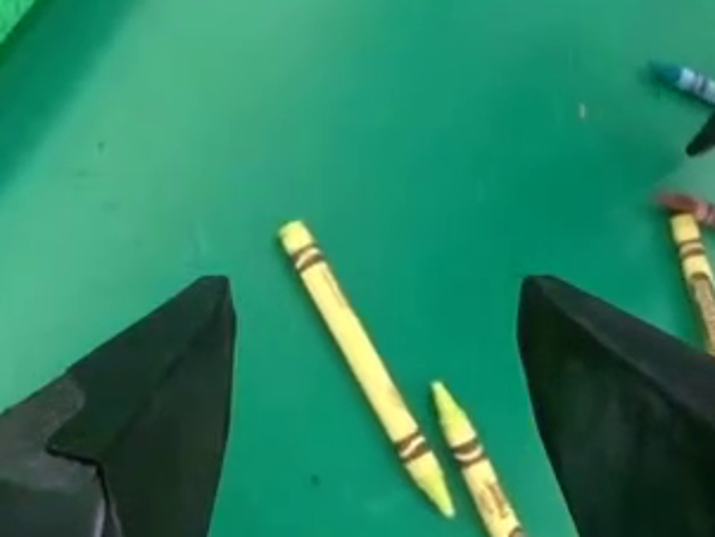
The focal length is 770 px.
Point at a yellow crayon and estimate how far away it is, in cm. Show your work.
Pixel: (412, 450)
Endpoints: (289, 225), (450, 516)
Size in pixels = sqrt((450 - 289)^2 + (516 - 225)^2) = 333 px
Physical size: about 9.6 cm
Distance = focal length * physical size / size in pixels = 770 * 9.6 / 333 = 22.2 cm
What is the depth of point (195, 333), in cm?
8.6
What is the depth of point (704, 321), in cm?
27.2
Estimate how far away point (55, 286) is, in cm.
21.3
